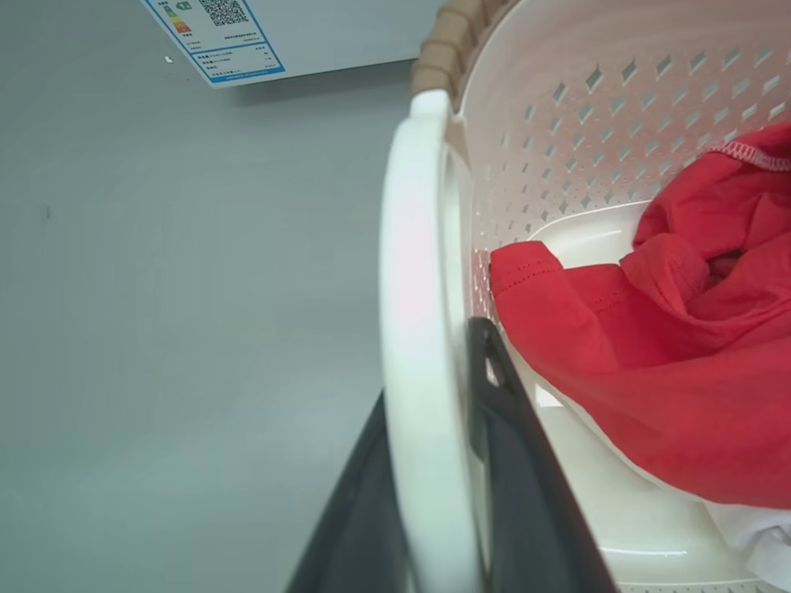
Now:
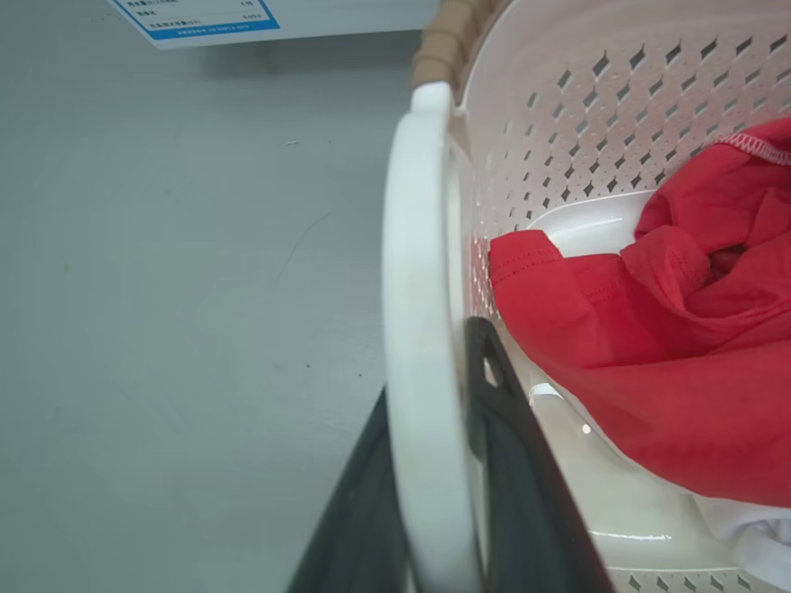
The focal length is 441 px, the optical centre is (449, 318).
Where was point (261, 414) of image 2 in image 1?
[297, 281]
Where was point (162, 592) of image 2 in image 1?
[239, 395]
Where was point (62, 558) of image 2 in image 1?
[168, 384]
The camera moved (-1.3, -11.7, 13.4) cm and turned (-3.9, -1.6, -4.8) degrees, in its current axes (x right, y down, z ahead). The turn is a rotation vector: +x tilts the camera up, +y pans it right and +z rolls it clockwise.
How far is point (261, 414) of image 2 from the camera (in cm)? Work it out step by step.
Same point in image 1: (297, 281)
Lens distortion: small
Corrected for the turn = (297, 281) rotated by (3.9, 1.6, 4.8) degrees = (314, 239)
Disparity in y = 239 - 414 = -175 px
Pixels from centre = 239 - 318 = -79 px
Depth = (focal length × move down - pixels from centre × move ahead) / disparity = (441 × (-11.7) - (-79) × 13.4) / (-175) = (-5159.7 - (-1058.6)) / (-175) = -4101.1 / (-175) = 23.4 cm
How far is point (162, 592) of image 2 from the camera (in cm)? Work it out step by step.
Same point in image 1: (239, 395)
Lens distortion: too large to triangulate
Depth ≈ 21.8 cm
